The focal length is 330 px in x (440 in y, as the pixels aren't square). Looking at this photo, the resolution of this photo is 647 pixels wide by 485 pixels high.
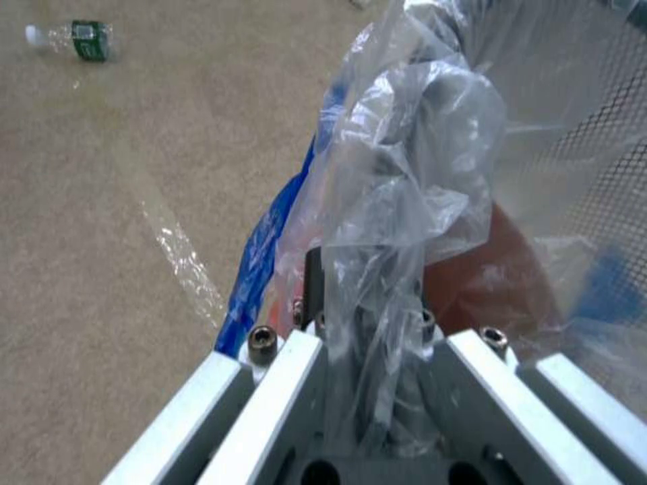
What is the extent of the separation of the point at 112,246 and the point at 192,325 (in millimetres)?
176

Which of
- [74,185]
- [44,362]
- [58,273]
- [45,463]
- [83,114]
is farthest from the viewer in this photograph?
[83,114]

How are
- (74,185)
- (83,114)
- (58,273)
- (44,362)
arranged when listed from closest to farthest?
(44,362)
(58,273)
(74,185)
(83,114)

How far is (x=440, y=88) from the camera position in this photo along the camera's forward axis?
114 mm

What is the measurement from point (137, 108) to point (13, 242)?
0.311 m

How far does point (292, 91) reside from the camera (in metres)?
0.856

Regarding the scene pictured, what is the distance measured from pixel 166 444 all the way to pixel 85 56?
92.1 centimetres

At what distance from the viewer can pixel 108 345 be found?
449mm

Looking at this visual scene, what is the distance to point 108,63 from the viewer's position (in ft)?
2.532

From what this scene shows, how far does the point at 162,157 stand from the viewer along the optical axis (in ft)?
2.127

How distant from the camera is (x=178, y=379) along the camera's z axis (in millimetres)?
444

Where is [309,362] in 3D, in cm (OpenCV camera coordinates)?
(-0.4, 2.3, 8.3)

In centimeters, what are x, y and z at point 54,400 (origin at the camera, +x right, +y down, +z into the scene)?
(-33.8, 14.8, 40.4)

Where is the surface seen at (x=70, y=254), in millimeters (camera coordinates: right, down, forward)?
(-398, 15, 506)

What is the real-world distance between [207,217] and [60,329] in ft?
0.805

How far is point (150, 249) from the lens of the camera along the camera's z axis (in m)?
0.539

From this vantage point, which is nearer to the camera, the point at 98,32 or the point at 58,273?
the point at 58,273

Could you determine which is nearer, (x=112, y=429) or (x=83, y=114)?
(x=112, y=429)

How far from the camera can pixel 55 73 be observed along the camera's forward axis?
0.716 m

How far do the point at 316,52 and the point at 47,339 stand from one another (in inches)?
33.01

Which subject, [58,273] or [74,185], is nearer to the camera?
[58,273]

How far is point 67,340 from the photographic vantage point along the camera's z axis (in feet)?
1.451

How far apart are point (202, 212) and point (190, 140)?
16.1cm
